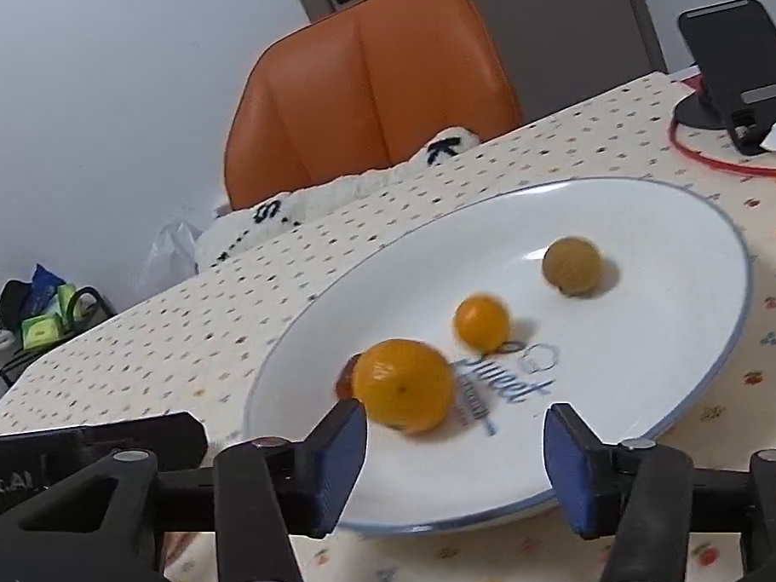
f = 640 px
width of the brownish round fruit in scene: 2.9 centimetres
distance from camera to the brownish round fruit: 27.2 centimetres
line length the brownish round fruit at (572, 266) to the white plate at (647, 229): 3.7 centimetres
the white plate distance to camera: 26.8 centimetres
